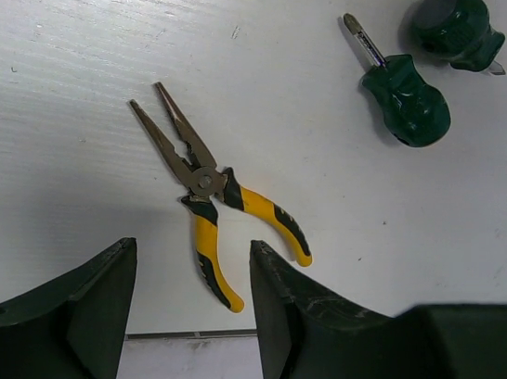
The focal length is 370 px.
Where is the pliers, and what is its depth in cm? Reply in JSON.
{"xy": [198, 174], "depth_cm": 20.8}
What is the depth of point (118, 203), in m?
0.212
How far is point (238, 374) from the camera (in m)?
0.304
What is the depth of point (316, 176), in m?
0.246
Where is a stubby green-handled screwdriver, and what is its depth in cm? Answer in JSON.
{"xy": [417, 117], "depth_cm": 21.8}
